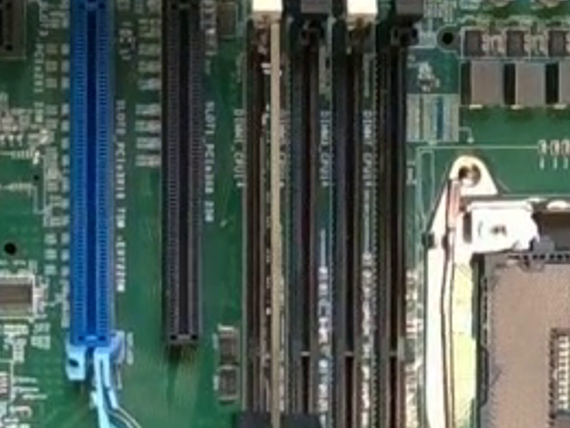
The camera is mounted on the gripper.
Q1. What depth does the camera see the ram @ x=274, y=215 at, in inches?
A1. 7.8 in

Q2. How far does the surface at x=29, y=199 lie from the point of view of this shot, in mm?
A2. 199 mm

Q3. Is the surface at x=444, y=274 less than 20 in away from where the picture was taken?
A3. yep

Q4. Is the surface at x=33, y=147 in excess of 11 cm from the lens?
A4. yep

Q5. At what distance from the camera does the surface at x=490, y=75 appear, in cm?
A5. 20.5 cm

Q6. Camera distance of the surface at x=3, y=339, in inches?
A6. 7.9 in

